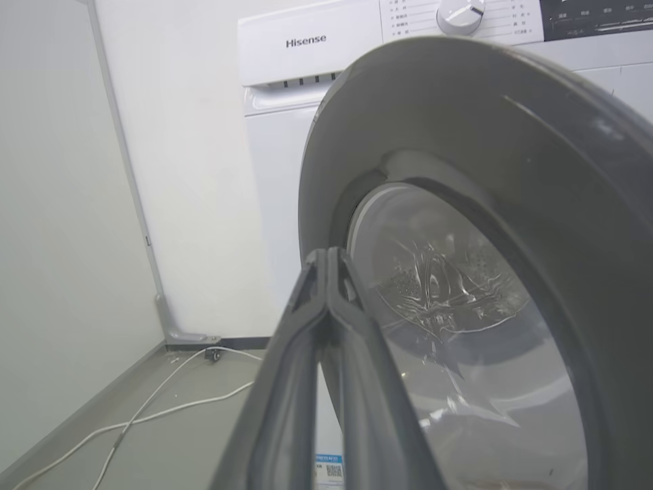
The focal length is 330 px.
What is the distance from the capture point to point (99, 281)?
104.7cm

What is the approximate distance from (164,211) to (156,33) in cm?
57.2

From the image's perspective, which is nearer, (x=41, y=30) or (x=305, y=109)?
(x=305, y=109)

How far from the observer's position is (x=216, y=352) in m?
1.272

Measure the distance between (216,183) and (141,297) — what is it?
493 millimetres

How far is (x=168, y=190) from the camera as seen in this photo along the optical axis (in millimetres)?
1179

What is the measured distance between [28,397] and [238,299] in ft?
2.002

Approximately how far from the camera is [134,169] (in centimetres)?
118.2

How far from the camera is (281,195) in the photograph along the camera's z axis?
1.591ft

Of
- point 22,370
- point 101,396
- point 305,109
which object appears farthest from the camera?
point 101,396

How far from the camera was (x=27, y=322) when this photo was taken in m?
0.836

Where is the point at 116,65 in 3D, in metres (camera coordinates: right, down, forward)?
(-0.690, -0.589, 1.085)

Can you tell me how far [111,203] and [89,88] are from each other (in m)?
0.359

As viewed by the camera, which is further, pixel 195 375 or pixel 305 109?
pixel 195 375

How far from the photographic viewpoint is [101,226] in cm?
106.3

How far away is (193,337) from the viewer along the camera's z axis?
4.268 ft

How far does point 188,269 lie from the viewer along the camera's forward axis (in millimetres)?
1254

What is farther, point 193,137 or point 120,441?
point 193,137

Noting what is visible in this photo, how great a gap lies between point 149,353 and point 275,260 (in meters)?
0.986

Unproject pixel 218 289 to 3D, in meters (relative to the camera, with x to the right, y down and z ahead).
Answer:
(-0.399, 0.163, 1.252)

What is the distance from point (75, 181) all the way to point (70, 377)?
21.74 inches

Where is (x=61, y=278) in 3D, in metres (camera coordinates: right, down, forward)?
(-0.724, 0.092, 0.929)

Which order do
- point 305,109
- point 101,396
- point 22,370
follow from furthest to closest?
point 101,396
point 22,370
point 305,109
